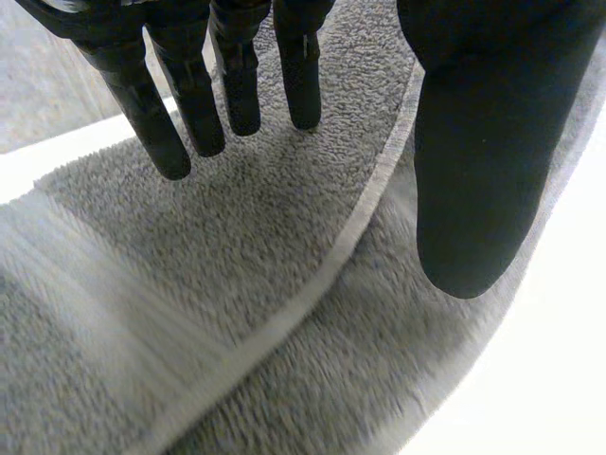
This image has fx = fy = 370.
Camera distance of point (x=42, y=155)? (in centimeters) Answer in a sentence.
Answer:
It's roughly 49.1 centimeters from the lens.
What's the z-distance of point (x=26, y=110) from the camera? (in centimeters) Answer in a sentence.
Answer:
It's roughly 51.1 centimeters from the lens.
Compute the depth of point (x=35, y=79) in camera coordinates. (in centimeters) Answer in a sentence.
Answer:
The camera is 50.6 centimeters from point (x=35, y=79).
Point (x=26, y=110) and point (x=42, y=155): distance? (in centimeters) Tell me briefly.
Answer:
Estimated: 7.9 centimeters.
